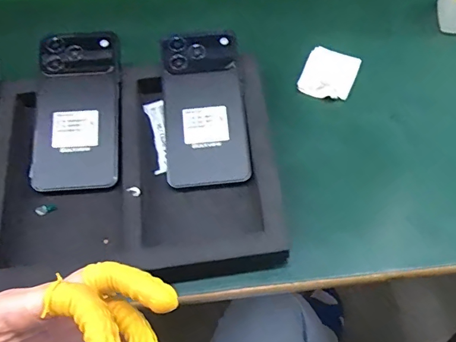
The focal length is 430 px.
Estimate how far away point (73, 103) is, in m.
0.41
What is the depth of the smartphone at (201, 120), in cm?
41.8
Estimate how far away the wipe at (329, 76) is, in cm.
46.5
